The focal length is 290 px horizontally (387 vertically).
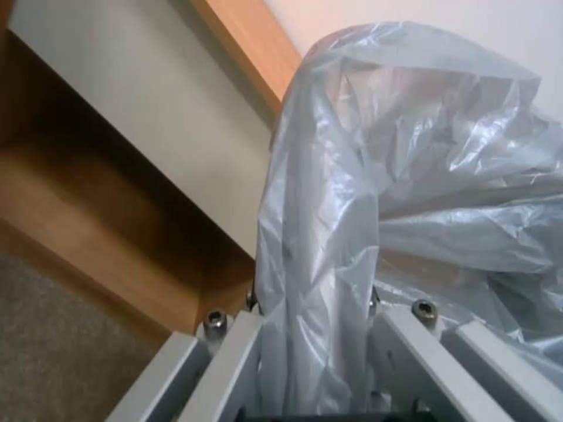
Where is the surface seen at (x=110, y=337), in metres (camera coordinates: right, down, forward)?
(-0.298, 0.162, 0.492)

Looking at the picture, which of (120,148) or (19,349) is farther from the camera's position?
(120,148)

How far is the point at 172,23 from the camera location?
288 millimetres

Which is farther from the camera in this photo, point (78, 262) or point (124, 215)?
point (124, 215)

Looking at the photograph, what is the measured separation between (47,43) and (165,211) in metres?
0.373

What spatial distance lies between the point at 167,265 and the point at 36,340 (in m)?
0.221

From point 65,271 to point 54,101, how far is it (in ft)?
0.782

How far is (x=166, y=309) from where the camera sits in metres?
0.536

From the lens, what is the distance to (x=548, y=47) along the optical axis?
56.8 cm

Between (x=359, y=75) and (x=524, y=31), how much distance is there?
661 millimetres

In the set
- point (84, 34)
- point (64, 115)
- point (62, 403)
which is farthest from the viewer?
point (64, 115)

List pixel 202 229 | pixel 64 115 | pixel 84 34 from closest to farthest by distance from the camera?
pixel 84 34
pixel 64 115
pixel 202 229

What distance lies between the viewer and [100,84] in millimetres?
314

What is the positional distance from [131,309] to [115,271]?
5.7 cm

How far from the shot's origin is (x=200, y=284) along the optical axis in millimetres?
630

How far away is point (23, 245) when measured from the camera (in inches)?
16.69

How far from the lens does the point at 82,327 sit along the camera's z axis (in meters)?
0.470

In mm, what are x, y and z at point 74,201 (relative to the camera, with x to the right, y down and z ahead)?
(-360, -17, 488)

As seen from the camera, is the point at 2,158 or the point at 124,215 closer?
the point at 2,158

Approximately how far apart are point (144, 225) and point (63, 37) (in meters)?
0.334

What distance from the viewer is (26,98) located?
407mm

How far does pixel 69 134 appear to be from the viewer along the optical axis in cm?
53.4

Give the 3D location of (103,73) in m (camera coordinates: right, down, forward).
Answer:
(-0.195, -0.116, 0.309)
